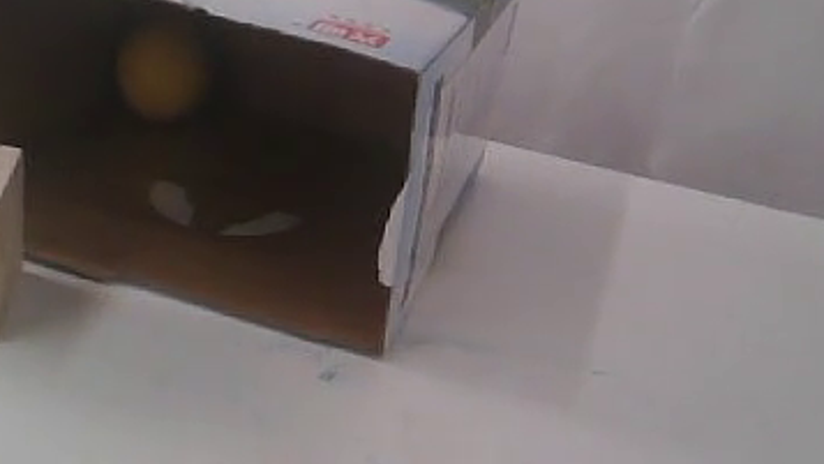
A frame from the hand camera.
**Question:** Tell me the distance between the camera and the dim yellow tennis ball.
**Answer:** 25.0 inches

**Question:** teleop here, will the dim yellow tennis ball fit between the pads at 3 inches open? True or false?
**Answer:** true

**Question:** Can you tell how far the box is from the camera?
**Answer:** 23.4 inches

